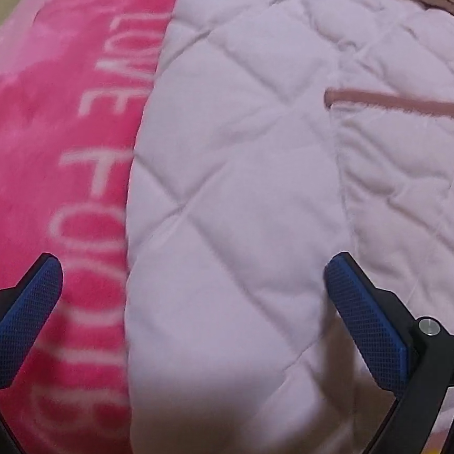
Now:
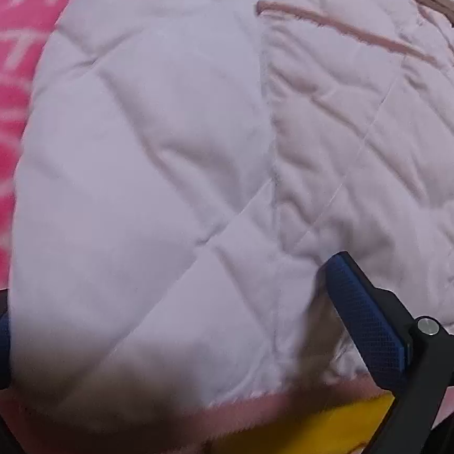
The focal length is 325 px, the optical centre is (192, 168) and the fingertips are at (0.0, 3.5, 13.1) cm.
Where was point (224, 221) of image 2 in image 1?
[312, 341]
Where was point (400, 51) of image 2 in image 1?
out of view
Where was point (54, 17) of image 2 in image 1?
[130, 133]
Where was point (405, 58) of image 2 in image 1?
out of view
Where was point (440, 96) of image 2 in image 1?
out of view
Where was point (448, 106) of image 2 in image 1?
out of view
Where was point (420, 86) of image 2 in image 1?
out of view
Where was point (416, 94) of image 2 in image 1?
out of view
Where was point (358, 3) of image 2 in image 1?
[417, 61]
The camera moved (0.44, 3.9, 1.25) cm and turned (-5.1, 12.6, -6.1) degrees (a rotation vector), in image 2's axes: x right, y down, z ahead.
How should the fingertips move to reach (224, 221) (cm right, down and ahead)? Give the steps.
Match in image 1: (312, 341)
Lens distortion: too large to triangulate
Depth by eye: about 9.2 cm
Right of the camera = (x - centre x) * depth / focal length = (224 - 192) * 9.2 / 325 = 0.9 cm
Down from the camera = (y - centre y) * depth / focal length = (221 - 168) * 9.2 / 325 = 1.5 cm
Offset = (right, down, depth) - fingertips = (0.9, 1.5, 9.2) - (0.0, 3.5, 13.1) = (0.9, -2.0, -3.9) cm
Between the fingers? no
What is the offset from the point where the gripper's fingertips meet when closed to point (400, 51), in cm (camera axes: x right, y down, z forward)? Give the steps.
Match in image 1: out of view, so can't triangulate
Depth by eye: about 15.6 cm
Right of the camera: about 12.5 cm
Down from the camera: about -7.0 cm
Offset = (right, down, depth) - fingertips = (12.5, -7.0, 15.6) - (0.0, 3.5, 13.1) = (12.5, -10.5, 2.5) cm
Between the fingers? no
